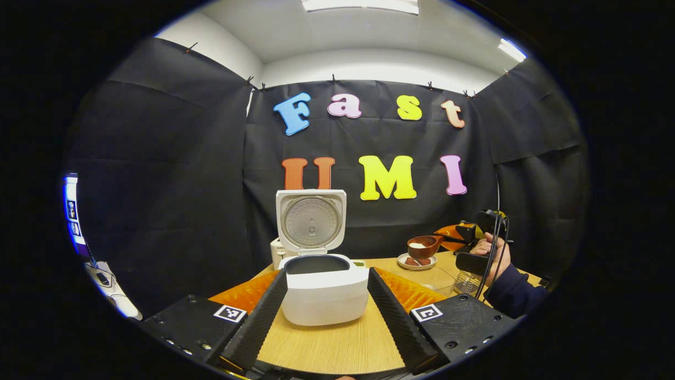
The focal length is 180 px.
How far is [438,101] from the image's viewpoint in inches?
37.98

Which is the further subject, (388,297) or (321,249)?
(321,249)

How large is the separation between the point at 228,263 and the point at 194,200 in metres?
0.442

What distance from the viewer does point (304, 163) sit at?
39.49 inches

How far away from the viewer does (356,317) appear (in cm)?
32.1

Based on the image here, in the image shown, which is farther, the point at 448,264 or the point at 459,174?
the point at 459,174

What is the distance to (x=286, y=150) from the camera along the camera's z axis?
1.018m

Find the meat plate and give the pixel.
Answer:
[416, 262]

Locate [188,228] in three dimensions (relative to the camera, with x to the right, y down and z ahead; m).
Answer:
(-0.703, 0.196, 0.579)

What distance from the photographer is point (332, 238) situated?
59.8cm

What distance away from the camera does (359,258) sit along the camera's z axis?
926mm

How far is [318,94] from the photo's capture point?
1038 millimetres

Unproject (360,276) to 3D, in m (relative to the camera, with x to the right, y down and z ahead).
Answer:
(0.050, 0.206, 0.326)

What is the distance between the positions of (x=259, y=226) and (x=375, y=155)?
0.846 m

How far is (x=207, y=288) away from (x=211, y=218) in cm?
44.1

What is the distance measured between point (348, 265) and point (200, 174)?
0.827 m

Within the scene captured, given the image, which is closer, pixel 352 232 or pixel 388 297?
pixel 388 297

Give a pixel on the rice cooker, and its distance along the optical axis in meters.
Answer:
(324, 288), 0.288 meters

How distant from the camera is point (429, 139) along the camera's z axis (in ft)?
3.124
